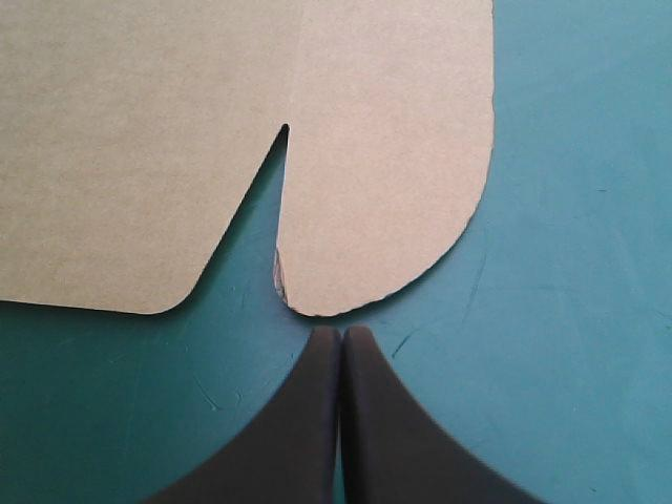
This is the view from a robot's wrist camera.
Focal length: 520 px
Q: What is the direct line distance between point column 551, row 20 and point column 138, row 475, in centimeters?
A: 28.3 cm
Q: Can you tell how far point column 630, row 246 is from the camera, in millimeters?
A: 222 mm
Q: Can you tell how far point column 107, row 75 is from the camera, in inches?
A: 10.7 in
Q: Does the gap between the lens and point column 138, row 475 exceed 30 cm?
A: no
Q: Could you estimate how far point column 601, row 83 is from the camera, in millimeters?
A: 255 mm
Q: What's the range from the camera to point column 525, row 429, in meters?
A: 0.194 m
